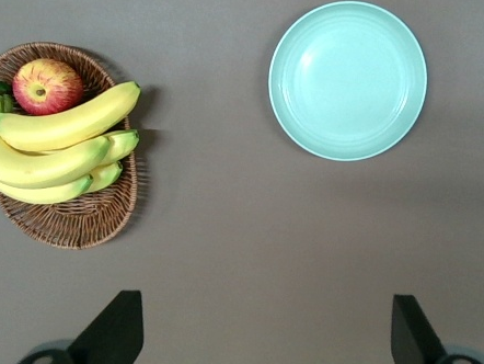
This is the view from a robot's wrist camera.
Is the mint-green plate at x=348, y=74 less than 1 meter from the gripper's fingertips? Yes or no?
yes
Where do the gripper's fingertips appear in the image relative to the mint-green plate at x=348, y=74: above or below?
below
